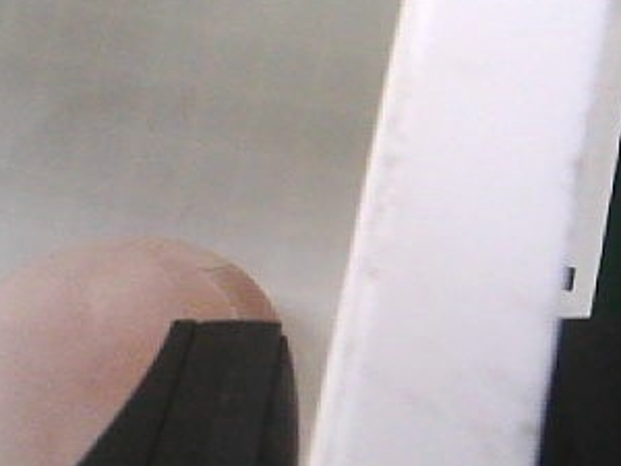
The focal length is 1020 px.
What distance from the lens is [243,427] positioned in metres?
0.094

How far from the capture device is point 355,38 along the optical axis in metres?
0.313

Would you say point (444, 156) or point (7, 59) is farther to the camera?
point (7, 59)

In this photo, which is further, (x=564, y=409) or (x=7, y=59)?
(x=7, y=59)

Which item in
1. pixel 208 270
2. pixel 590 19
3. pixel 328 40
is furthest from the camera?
pixel 328 40

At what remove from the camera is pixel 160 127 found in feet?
1.081

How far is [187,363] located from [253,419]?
12 mm

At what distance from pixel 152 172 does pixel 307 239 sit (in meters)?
0.055

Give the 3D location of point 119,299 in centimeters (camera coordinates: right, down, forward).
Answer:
(-4.3, 1.5, 24.2)

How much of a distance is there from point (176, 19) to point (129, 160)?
0.156ft

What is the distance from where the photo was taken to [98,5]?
13.23 inches

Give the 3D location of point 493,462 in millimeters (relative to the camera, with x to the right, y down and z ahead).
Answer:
(14, 18, 80)

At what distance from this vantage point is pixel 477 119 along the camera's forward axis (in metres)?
0.083

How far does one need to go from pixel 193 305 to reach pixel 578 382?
15.2 cm

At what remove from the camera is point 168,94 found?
0.329m

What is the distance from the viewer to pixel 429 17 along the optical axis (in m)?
0.083

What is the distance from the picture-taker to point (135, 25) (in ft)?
1.092

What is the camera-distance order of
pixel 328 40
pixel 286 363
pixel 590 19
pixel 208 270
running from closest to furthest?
pixel 590 19
pixel 286 363
pixel 208 270
pixel 328 40

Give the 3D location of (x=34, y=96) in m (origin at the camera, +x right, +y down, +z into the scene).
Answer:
(-0.089, -0.045, 0.340)

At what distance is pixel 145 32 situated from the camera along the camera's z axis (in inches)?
13.07

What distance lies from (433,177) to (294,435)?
0.037 metres

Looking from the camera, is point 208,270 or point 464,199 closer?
point 464,199

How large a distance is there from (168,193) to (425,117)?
0.822 ft
